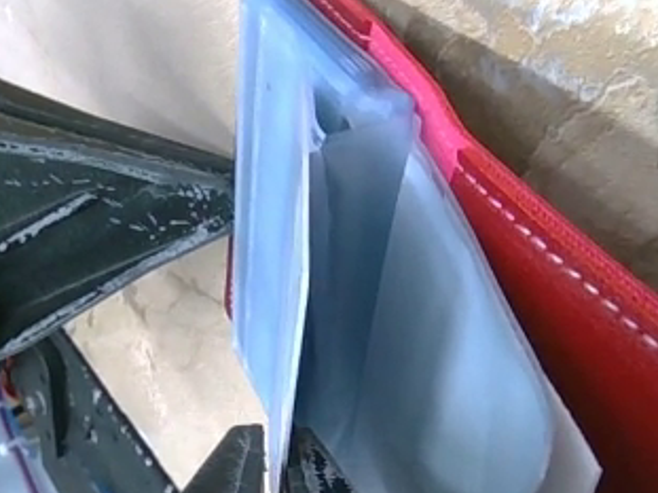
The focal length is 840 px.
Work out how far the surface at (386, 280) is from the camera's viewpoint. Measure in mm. 140mm
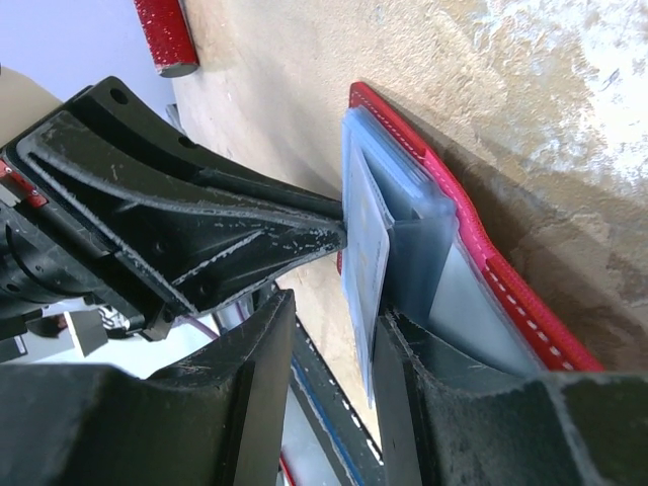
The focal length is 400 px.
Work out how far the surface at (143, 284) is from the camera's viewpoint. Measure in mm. 177mm
